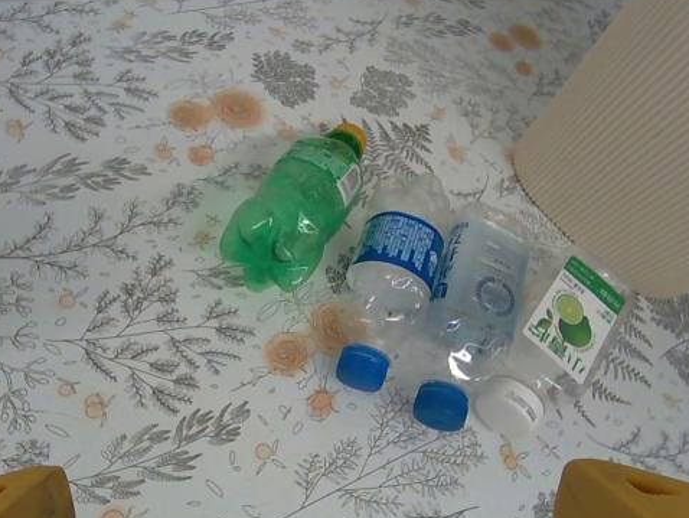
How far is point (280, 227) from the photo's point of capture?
13.05 inches

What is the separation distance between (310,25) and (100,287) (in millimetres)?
320

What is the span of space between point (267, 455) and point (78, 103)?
0.282 metres

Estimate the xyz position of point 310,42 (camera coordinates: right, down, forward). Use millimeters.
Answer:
(-31, -194, 516)

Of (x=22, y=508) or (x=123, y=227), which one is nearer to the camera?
(x=22, y=508)

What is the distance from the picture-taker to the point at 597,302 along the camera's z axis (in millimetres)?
427

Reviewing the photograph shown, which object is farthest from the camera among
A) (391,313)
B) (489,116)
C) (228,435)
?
(489,116)

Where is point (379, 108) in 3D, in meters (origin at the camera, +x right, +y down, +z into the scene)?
(0.030, -0.131, 0.506)

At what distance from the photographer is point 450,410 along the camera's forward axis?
344 mm

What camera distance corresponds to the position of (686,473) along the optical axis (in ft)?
1.417

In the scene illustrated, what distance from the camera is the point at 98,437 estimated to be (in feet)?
0.991

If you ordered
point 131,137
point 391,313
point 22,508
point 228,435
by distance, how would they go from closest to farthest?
point 22,508, point 228,435, point 391,313, point 131,137

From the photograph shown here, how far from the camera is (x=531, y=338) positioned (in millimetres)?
386

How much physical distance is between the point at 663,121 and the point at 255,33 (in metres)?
0.327

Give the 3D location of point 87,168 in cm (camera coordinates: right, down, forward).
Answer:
(-17.7, -6.2, 37.9)

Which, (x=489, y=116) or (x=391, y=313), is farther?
(x=489, y=116)

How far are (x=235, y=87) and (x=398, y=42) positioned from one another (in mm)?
185

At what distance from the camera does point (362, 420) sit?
36.2 centimetres

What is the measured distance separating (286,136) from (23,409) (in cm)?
27.2

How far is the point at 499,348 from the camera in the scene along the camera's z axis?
1.201 feet

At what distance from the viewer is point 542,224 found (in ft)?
1.666

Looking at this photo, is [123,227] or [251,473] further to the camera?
[123,227]

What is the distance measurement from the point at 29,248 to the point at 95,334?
0.229 ft
